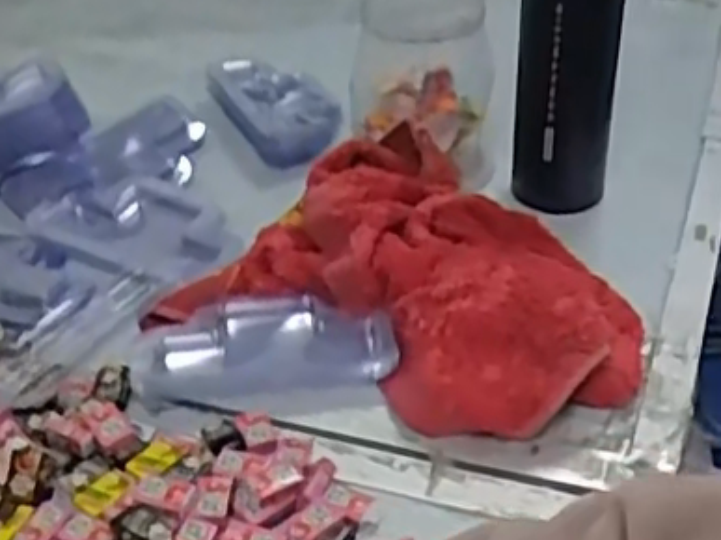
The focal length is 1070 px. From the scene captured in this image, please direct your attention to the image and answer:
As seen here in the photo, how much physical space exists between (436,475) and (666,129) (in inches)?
14.94

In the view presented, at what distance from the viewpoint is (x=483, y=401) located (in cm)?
53.7

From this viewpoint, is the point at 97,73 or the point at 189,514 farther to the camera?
the point at 97,73

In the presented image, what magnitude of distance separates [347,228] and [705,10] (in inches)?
19.60

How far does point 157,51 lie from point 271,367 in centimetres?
40.4

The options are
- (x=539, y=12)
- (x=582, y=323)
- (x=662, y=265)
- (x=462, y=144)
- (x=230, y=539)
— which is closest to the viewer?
(x=230, y=539)

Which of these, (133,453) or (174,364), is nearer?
(133,453)

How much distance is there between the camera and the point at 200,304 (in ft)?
2.02

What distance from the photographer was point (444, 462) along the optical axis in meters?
0.54

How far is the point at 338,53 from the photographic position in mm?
893

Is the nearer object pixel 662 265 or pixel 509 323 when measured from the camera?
pixel 509 323

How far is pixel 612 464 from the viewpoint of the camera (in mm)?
532

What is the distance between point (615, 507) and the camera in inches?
12.90

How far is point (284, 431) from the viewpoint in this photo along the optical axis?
55.8cm

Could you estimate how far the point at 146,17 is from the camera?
948 millimetres

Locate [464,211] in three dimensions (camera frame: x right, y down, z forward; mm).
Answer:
(64, -36, 657)

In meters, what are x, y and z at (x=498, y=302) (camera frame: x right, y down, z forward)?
(0.072, 0.017, 0.561)

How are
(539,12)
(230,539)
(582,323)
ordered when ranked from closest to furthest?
(230,539), (582,323), (539,12)

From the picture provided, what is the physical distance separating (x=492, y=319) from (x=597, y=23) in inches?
9.18

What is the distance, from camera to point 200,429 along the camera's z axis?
0.57 m

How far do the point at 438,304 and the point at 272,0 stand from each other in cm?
51.9

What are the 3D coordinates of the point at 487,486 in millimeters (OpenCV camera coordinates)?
(62, 107, 528)

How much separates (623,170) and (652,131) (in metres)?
0.04
